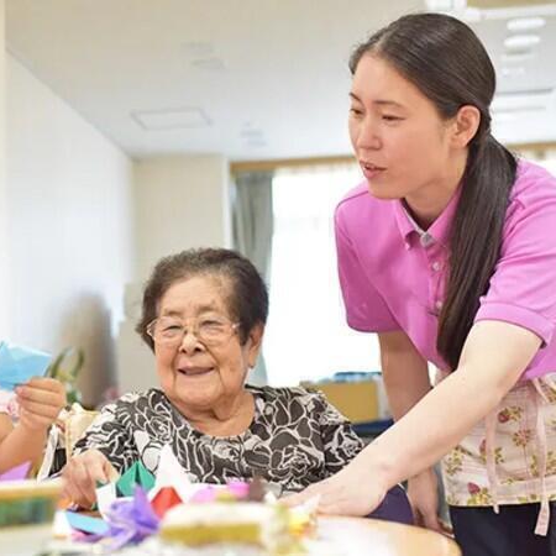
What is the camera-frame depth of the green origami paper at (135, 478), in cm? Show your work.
Edges: (118, 496), (149, 469)
Physical size parallel to the image plane ≈ 5.2 cm
Size in pixels = √((149 - 118)² + (496 - 469)²) = 41 px
Focal length ≈ 930 px
Distance = focal length × physical size / size in pixels = 930 × 5.2 / 41 = 118.0 cm
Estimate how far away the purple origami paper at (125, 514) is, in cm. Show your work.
Edges: (99, 542), (154, 510)
Physical size parallel to the image plane ≈ 5.7 cm
Size in pixels = √((154 - 99)² + (542 - 510)²) = 64 px
Distance = focal length × physical size / size in pixels = 930 × 5.7 / 64 = 82.8 cm
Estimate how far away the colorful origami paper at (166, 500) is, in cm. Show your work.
Edges: (152, 509), (177, 491)
Physical size parallel to the image plane ≈ 2.9 cm
Size in pixels = √((177 - 152)² + (509 - 491)²) = 31 px
Distance = focal length × physical size / size in pixels = 930 × 2.9 / 31 = 87.0 cm
